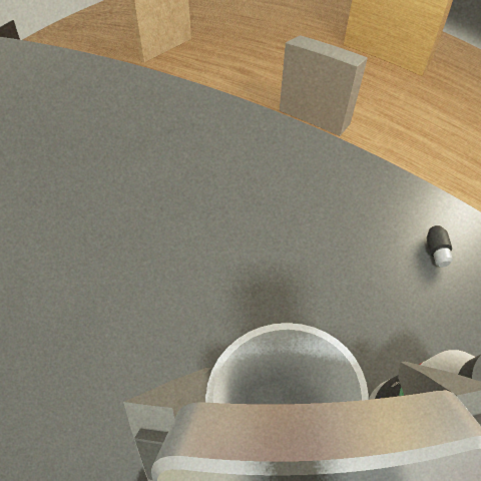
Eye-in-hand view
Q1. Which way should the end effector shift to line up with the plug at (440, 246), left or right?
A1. Right

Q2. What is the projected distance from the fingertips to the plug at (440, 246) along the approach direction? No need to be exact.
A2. ~14 centimetres

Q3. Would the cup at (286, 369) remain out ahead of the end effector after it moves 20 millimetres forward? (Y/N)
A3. Y

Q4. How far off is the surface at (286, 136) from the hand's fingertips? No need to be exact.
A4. ~29 centimetres

